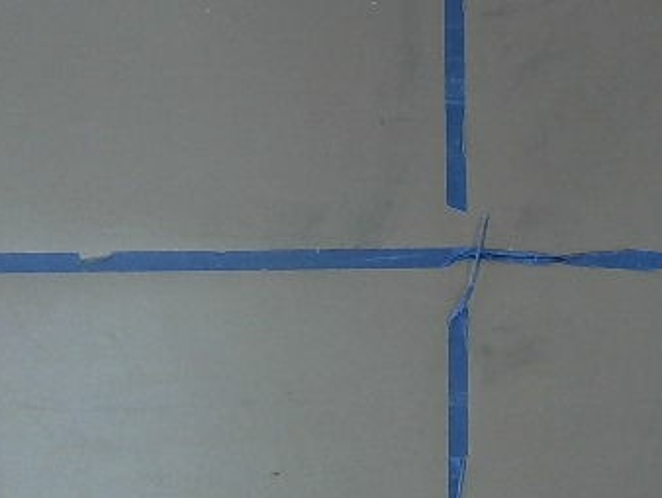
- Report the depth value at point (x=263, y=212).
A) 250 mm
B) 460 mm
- B
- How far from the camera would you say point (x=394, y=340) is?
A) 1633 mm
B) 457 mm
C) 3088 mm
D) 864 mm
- B
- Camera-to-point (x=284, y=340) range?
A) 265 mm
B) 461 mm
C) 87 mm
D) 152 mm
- B
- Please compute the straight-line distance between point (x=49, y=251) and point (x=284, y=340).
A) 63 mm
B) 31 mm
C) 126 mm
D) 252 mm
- C
